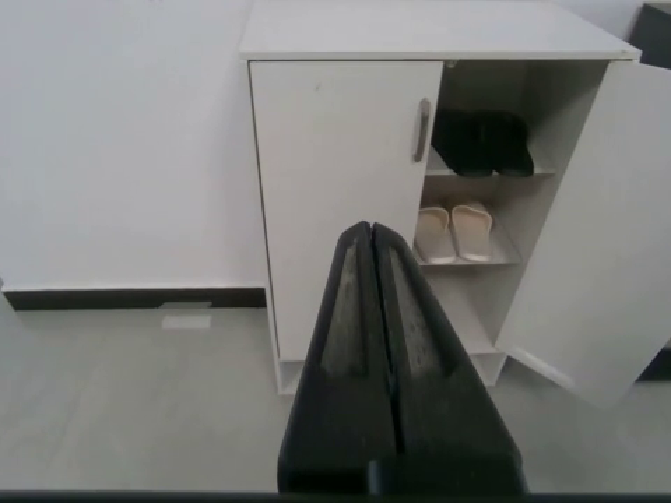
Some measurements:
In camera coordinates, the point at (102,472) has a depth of 971mm.
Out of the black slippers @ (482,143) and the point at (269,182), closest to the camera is the point at (269,182).
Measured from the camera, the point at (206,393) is 1125mm away.
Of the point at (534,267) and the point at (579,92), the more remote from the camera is the point at (534,267).
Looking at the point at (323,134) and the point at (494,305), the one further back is the point at (494,305).
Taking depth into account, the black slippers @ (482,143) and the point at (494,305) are 425mm apart.
